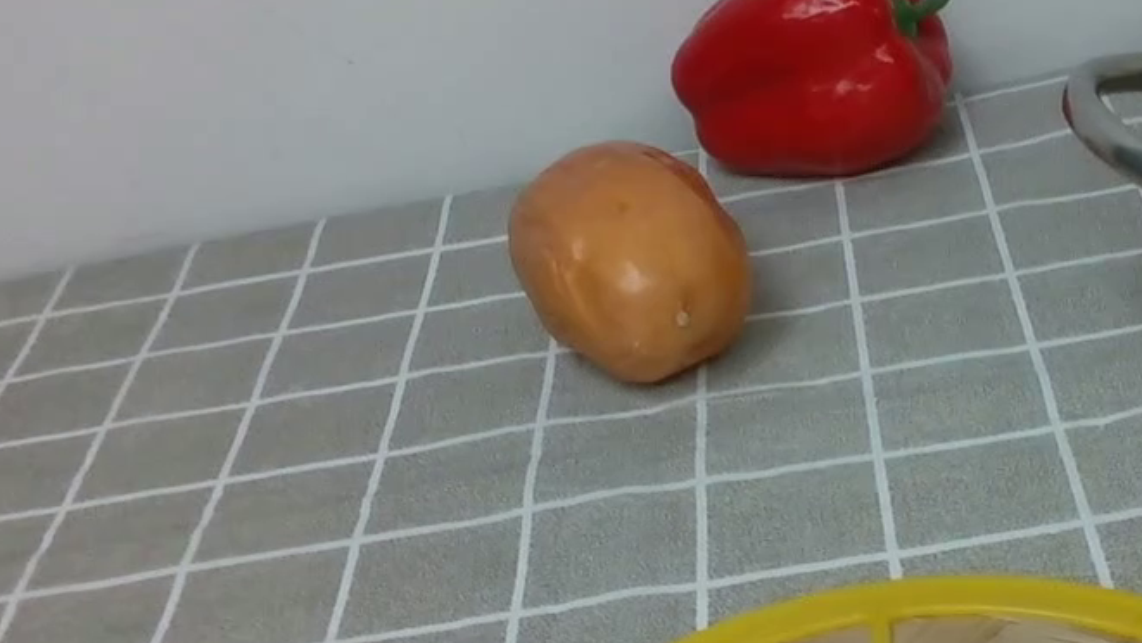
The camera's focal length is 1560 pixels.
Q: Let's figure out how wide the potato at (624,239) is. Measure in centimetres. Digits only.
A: 5.6
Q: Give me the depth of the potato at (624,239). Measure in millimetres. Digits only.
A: 395
